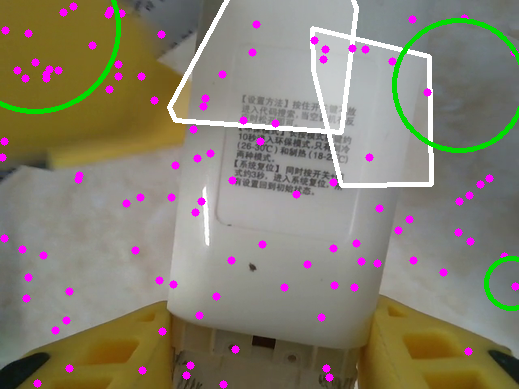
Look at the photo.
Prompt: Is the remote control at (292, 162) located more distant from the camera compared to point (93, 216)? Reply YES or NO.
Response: NO

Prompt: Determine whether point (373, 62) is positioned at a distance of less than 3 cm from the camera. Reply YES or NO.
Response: NO

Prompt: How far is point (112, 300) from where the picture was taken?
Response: around 33.2 cm

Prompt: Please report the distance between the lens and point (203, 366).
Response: around 8.1 cm

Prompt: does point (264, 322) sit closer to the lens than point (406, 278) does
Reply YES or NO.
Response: YES

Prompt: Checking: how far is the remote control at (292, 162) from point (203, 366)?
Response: around 5.6 cm

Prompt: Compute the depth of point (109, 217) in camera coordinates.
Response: around 38.4 cm

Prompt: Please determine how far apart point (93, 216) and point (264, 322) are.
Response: around 37.8 cm

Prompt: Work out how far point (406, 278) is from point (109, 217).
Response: around 32.8 cm

